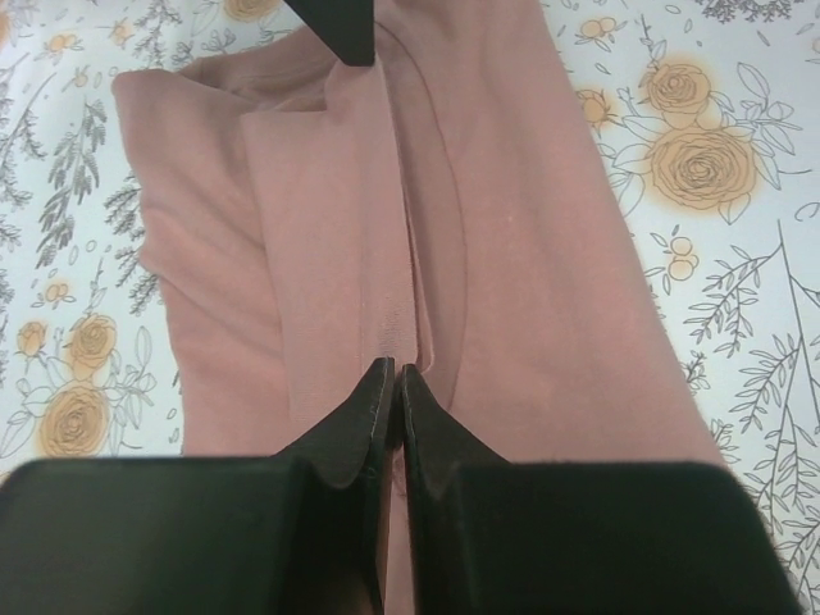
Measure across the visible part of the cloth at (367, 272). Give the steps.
Real span: about 20.2 cm
Endpoints: (168, 318), (620, 215)
Span in the image = sqrt((620 - 168)^2 + (318 - 215)^2) = 464 px
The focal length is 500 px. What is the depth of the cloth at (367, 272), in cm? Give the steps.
Depth = focal length * real span / span in the image = 500 * 20.2 / 464 = 21.8 cm
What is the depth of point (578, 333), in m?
0.18
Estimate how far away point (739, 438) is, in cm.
18.3
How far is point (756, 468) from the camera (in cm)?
18.0
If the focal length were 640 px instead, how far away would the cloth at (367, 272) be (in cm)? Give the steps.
Depth = focal length * real span / span in the image = 640 * 20.2 / 464 = 27.9 cm
